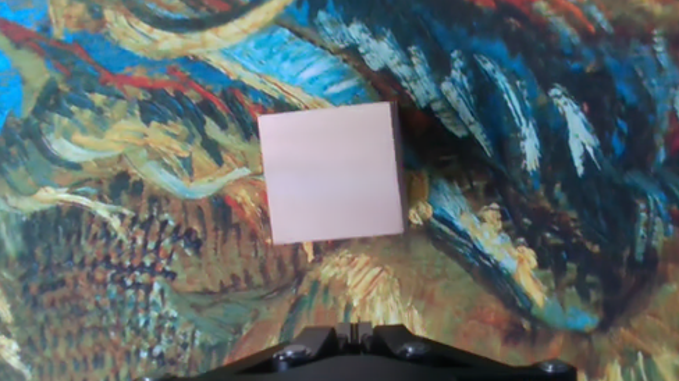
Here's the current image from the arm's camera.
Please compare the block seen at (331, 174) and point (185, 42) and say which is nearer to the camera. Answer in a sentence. The block seen at (331, 174) sits closer.
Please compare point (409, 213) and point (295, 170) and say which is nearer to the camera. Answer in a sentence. Point (295, 170) sits closer.
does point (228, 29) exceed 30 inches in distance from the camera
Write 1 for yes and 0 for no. 0
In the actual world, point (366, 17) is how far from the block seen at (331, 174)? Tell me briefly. 3.7 inches or so.
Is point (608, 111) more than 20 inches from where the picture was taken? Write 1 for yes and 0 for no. 0
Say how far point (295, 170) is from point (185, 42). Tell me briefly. Around 4.3 inches, point to point.
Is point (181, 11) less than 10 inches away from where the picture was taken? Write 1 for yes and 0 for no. 0
